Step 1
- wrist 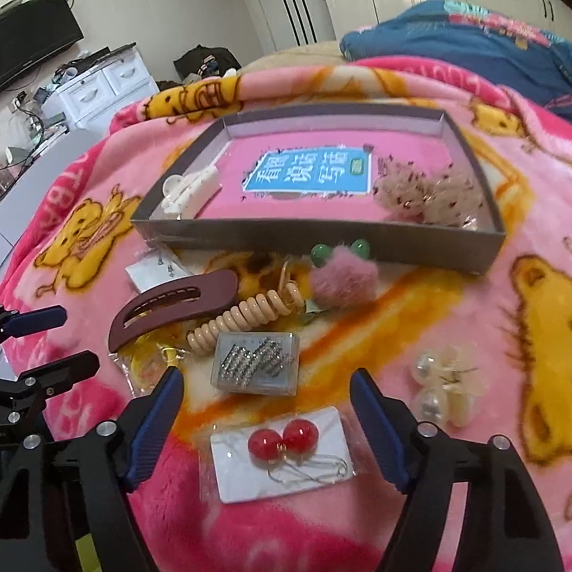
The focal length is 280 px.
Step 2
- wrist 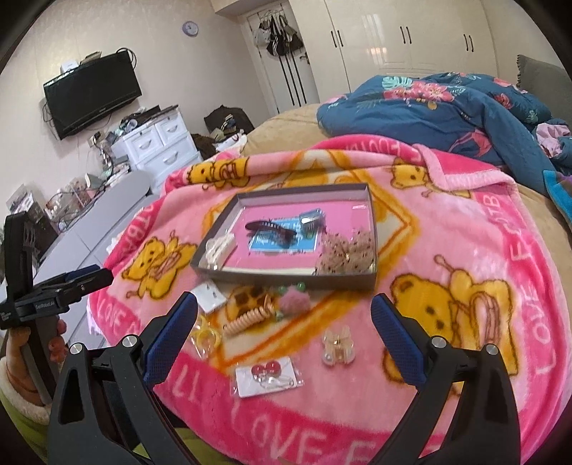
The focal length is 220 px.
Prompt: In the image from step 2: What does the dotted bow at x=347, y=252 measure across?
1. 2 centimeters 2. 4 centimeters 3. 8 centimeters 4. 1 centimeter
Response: 3

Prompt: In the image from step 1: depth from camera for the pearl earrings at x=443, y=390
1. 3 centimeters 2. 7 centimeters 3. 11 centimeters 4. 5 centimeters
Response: 3

